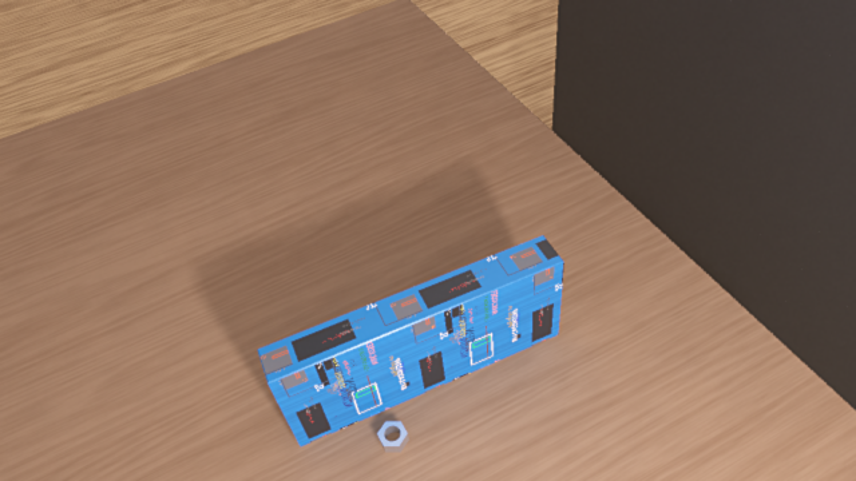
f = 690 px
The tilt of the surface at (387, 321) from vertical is 90 degrees.
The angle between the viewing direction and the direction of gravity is 42 degrees.
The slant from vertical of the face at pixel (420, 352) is 0 degrees.
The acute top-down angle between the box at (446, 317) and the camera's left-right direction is 24 degrees.
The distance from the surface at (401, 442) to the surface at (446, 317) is 0.100 metres.
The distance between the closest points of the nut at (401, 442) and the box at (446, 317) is 0.014 metres.
